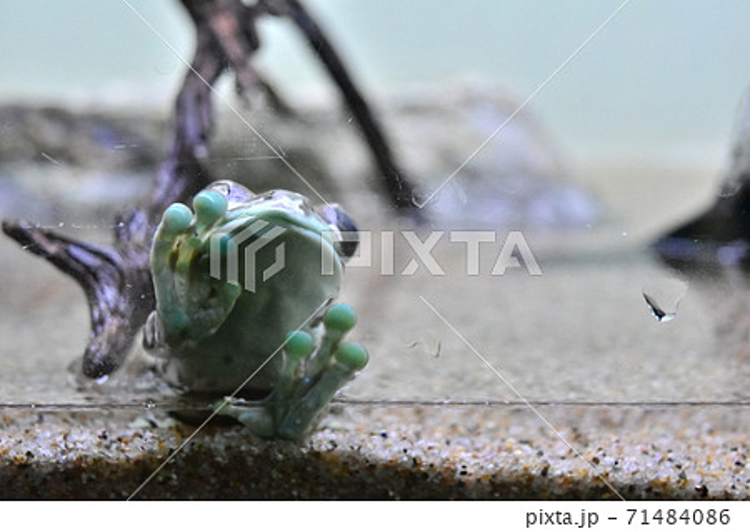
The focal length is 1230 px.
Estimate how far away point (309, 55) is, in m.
0.300
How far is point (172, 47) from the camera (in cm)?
27.5
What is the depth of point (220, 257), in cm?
22.6
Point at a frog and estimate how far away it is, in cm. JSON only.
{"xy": [254, 307], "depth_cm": 23.1}
